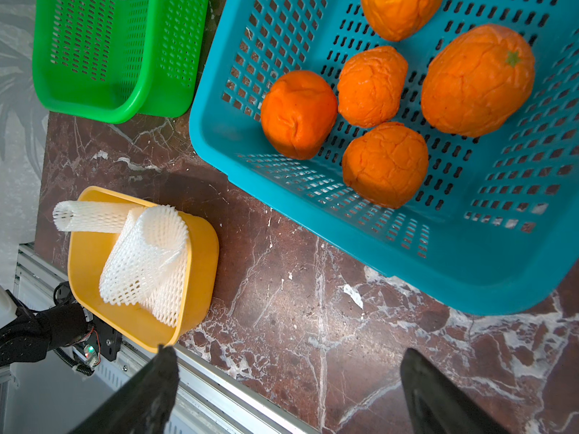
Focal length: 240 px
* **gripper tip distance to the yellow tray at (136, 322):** 0.317 meters
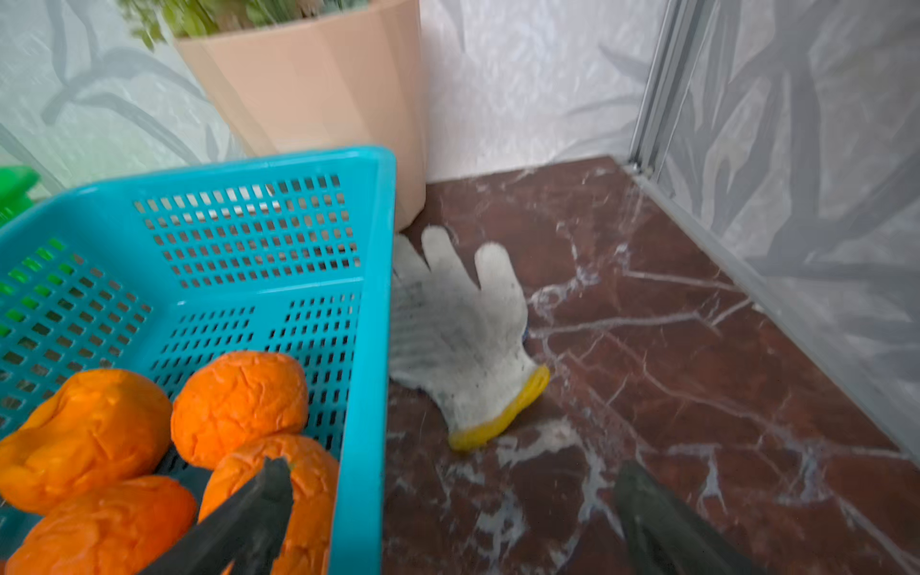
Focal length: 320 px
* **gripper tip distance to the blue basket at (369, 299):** 0.073 meters
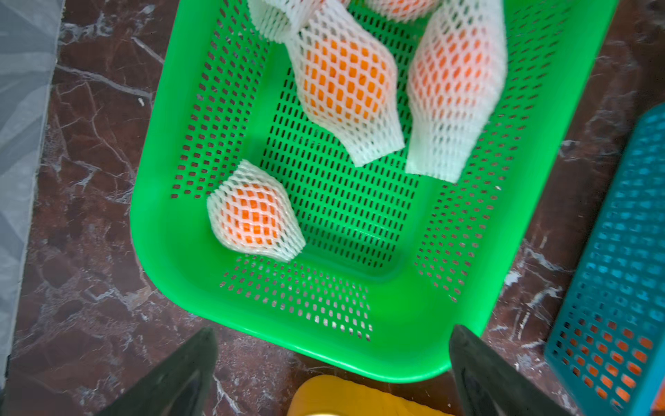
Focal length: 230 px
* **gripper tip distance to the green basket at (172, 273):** 0.135 meters
